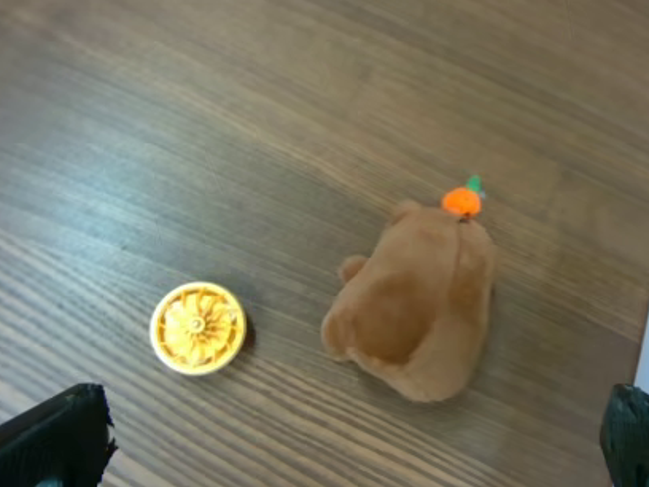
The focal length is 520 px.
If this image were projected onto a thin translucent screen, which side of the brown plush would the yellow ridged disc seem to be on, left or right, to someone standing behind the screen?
right

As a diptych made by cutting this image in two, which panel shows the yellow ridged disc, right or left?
left

